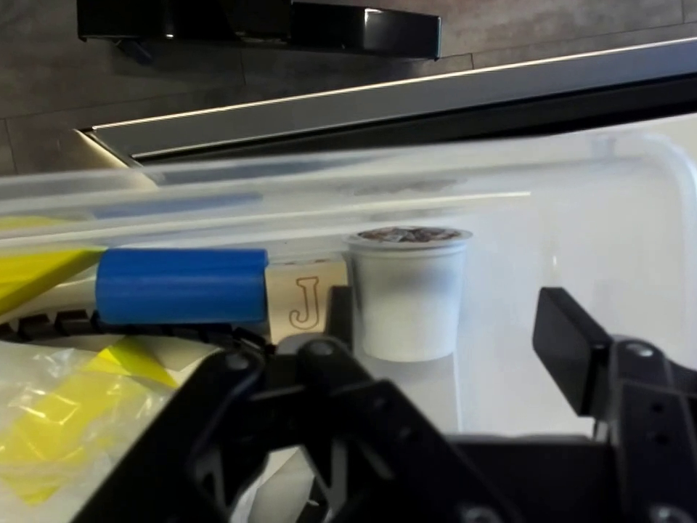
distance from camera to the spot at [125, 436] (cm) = 22.1
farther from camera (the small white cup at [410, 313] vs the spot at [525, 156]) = spot at [525, 156]
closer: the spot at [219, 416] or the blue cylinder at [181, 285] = spot at [219, 416]
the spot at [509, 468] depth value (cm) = 8.9
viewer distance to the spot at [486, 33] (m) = 1.109
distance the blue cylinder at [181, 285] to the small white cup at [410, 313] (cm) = 8.9
